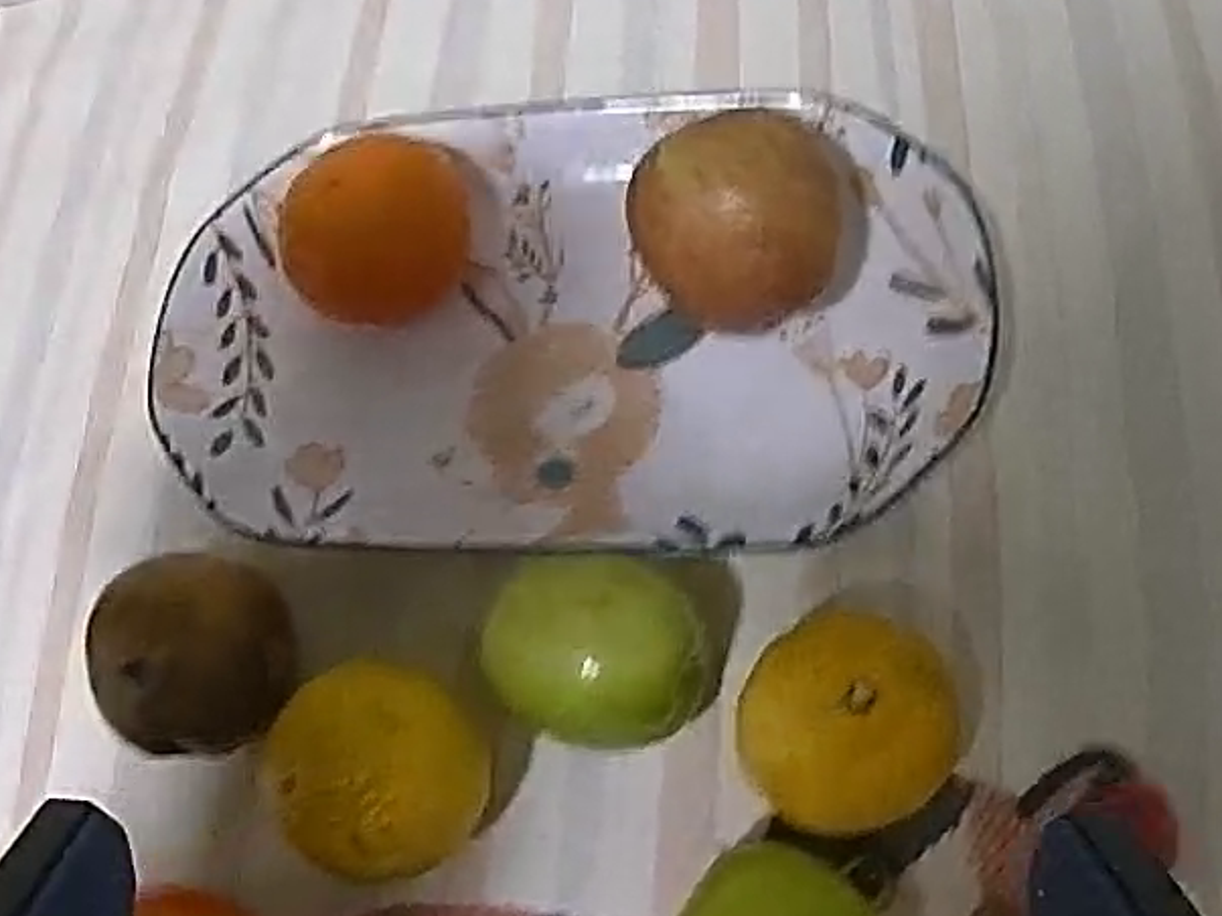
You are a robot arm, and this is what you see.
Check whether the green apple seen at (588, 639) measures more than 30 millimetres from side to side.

yes

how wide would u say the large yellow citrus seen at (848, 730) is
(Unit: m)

Looks like 0.057 metres.

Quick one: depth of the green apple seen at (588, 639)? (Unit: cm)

I'd estimate 32.1 centimetres.

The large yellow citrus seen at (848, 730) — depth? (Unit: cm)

Estimated at 29.3 centimetres.

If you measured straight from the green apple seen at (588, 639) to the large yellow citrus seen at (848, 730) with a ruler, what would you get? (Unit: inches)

roughly 2.8 inches

